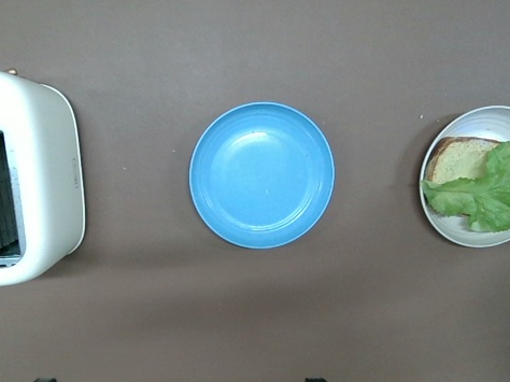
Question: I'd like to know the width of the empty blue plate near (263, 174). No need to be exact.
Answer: Looks like 8 in.

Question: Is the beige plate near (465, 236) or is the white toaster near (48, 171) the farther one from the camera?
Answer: My answer is the beige plate.

